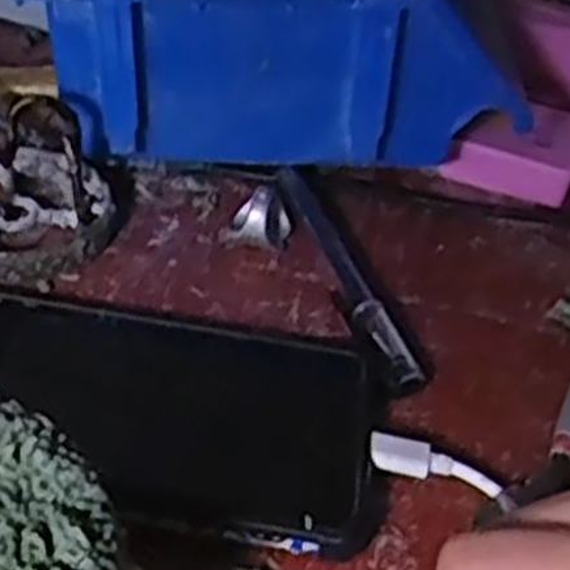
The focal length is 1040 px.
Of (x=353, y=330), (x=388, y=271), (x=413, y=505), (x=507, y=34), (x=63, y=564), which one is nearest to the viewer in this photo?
(x=63, y=564)

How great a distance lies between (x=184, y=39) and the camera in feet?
1.165

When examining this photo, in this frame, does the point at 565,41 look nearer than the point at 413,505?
No

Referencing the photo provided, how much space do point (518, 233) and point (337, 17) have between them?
0.116m

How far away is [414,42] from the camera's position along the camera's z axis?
351 mm

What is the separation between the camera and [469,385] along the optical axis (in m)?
0.342

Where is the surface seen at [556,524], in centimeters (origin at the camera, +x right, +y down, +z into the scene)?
(5.7, 5.0, 22.4)

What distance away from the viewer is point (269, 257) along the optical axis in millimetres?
376

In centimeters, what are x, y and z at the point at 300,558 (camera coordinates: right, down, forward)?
(0.4, 7.4, 28.1)

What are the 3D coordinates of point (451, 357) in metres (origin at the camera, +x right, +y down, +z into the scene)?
(0.055, 0.024, 0.350)

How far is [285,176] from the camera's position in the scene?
0.399 meters

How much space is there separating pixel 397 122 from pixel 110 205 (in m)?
0.106

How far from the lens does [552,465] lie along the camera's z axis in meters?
0.309

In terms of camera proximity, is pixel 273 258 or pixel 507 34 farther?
pixel 507 34

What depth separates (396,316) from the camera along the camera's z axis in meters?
0.354

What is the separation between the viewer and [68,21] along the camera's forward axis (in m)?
0.350

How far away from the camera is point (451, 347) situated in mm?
354

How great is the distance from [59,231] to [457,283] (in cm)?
14.4

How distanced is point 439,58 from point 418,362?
0.102m

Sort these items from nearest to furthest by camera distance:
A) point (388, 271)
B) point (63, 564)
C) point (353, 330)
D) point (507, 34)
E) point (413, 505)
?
point (63, 564) < point (413, 505) < point (353, 330) < point (388, 271) < point (507, 34)

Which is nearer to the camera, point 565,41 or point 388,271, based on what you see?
point 388,271

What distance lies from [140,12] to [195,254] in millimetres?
85

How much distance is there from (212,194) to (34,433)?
18.6cm
